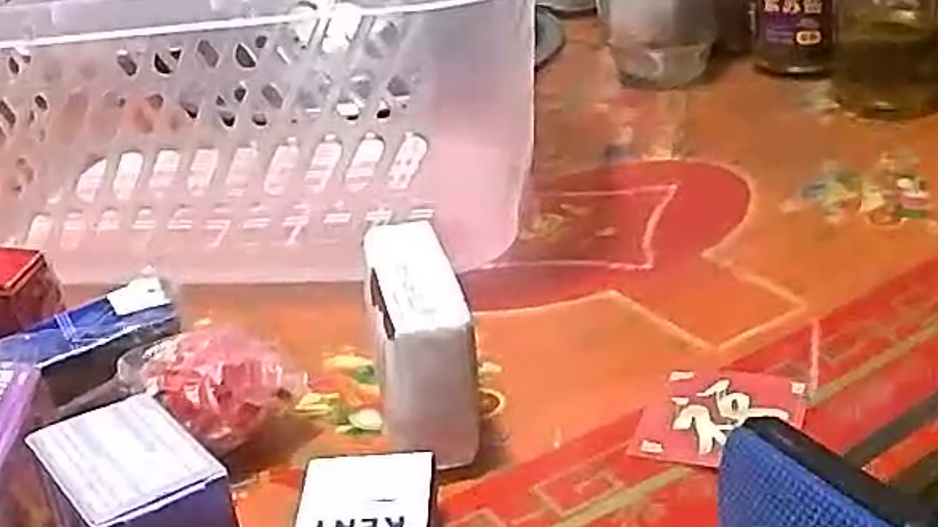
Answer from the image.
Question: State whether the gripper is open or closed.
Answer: Can't tell; the jaws aren't clearly visible.

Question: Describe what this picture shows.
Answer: A translucent plastic basket, several small boxes and a clear-wrapped bundle of red items sit on an orange and red patterned surface, with glass containers at the back.

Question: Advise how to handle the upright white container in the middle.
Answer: Grip its sides gently and keep it upright.

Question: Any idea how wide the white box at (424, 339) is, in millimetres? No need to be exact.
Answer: 28 mm

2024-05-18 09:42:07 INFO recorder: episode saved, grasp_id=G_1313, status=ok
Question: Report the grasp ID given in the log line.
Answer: The grasp ID is G_1313.

